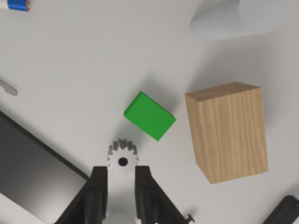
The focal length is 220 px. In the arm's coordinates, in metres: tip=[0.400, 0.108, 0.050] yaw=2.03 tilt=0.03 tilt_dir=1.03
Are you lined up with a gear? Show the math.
Gear: at (122, 152)
Going straight down, the gripper lands at: (119, 117)
Gap right in the picture ≈ 0.002 m
Gap up in the picture ≈ -0.028 m
Picture right, in the arm's axes = (cos(yaw), sin(yaw)) = (cos(2.03), sin(2.03)) = (-0.443, 0.896)
Picture up, in the arm's axes = (-sin(yaw), cos(yaw)) = (-0.896, -0.443)
Move = gap right × picture right + gap up × picture up = 0.002 × (-0.443, 0.896) + (-0.028) × (-0.896, -0.443) = (0.024, 0.014) m
Goal = tip + move = (0.400, 0.108) + (0.024, 0.014) = (0.424, 0.122) m
Length of the move = √(0.024² + 0.014²) = 0.028 m
Lined up (within 0.02 m)? 0.028 ≥ 0.02, so no
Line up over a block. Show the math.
Block: at (149, 116)
Going straight down, the gripper lands at: (119, 117)
Gap right in the picture ≈ 0.029 m
Gap up in the picture ≈ 0.006 m
Picture right, in the arm's axes = (cos(yaw), sin(yaw)) = (cos(2.03), sin(2.03)) = (-0.443, 0.896)
Picture up, in the arm's axes = (-sin(yaw), cos(yaw)) = (-0.896, -0.443)
Move = gap right × picture right + gap up × picture up = 0.029 × (-0.443, 0.896) + 0.006 × (-0.896, -0.443) = (-0.018, 0.023) m
Goal = tip + move = (0.400, 0.108) + (-0.018, 0.023) = (0.382, 0.131) m
Length of the move = √((-0.018)² + 0.023²) = 0.029 m
Already lined up (within 0.02 m)? 0.029 ≥ 0.02, so no
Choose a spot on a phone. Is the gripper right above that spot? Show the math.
Phone: at (9, 158)
Going straight down, the gripper lands at: (119, 117)
Gap right in the picture ≈ -0.114 m
Gap up in the picture ≈ -0.039 m
Picture right, in the arm's axes = (cos(yaw), sin(yaw)) = (cos(2.03), sin(2.03)) = (-0.443, 0.896)
Picture up, in the arm's axes = (-sin(yaw), cos(yaw)) = (-0.896, -0.443)
Move = gap right × picture right + gap up × picture up = -0.114 × (-0.443, 0.896) + (-0.039) × (-0.896, -0.443) = (0.085, -0.085) m
Goal = tip + move = (0.400, 0.108) + (0.085, -0.085) = (0.485, 0.023) m
Length of the move = √(0.085² + (-0.085)²) = 0.120 m
Lined up (within 0.02 m)? 0.120 ≥ 0.02, so no
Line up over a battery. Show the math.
Battery: at (2, 2)
Going straight down, the gripper lands at: (119, 117)
Gap right in the picture ≈ -0.100 m
Gap up in the picture ≈ 0.109 m
Picture right, in the arm's axes = (cos(yaw), sin(yaw)) = (cos(2.03), sin(2.03)) = (-0.443, 0.896)
Picture up, in the arm's axes = (-sin(yaw), cos(yaw)) = (-0.896, -0.443)
Move = gap right × picture right + gap up × picture up = -0.100 × (-0.443, 0.896) + 0.109 × (-0.896, -0.443) = (-0.053, -0.138) m
Goal = tip + move = (0.400, 0.108) + (-0.053, -0.138) = (0.347, -0.030) m
Length of the move = √((-0.053)² + (-0.138)²) = 0.148 m
Already lined up (within 0.02 m)? 0.148 ≥ 0.02, so no
